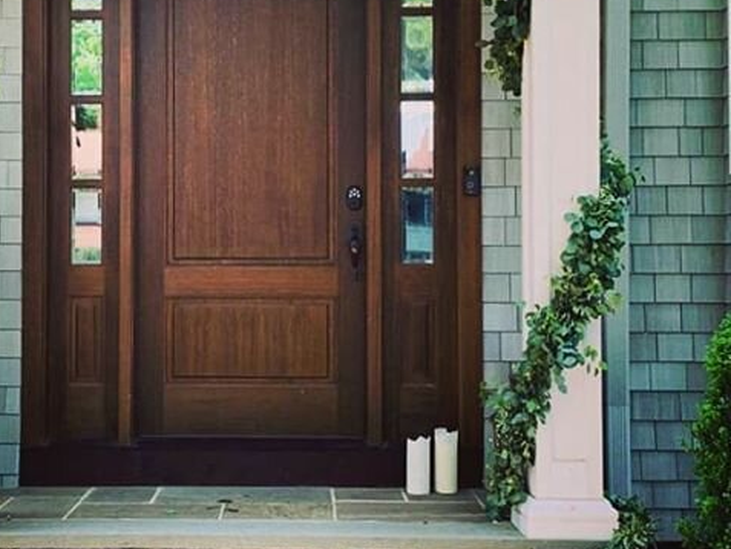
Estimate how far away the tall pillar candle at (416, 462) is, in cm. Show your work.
Endpoints: (418, 436), (418, 497)
Real size ≈ 21.0 cm
Size in pixels = 497 - 436 = 61 px
Focal length ≈ 1440 px
Distance from the camera = focal length × real size / size in pixels = 1440 × 21.0 / 61 = 495.7 cm
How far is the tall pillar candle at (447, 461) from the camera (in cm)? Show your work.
Endpoints: (445, 428), (445, 495)
Real size ≈ 23.0 cm
Size in pixels = 495 - 428 = 67 px
Distance from the camera = focal length × real size / size in pixels = 1440 × 23.0 / 67 = 494.3 cm
